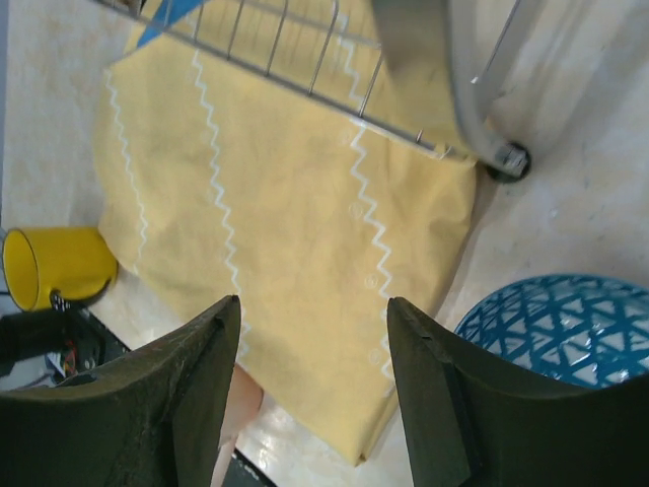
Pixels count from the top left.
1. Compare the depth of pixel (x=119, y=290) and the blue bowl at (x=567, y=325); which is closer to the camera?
the blue bowl at (x=567, y=325)
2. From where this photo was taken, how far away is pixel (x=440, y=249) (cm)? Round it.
Close to 23 centimetres.
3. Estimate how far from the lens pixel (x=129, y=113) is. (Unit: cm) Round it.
Approximately 39 centimetres.
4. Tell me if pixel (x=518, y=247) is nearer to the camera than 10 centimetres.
no
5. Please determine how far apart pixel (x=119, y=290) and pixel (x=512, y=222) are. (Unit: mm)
428 millimetres
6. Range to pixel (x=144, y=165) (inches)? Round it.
Pixel (x=144, y=165) sits about 15 inches away.
